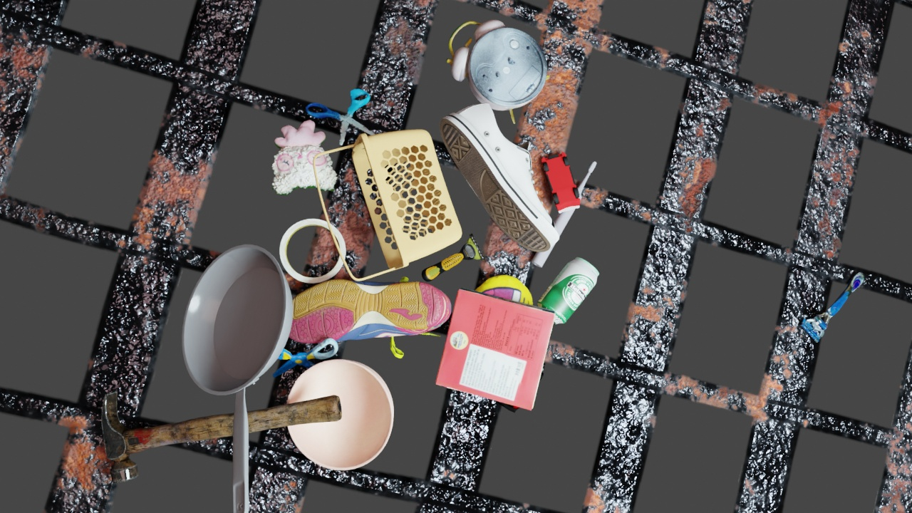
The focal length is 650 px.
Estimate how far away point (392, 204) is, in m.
0.85
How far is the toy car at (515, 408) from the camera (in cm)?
98.0
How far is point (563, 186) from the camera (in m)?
0.99
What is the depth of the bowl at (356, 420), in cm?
91.3
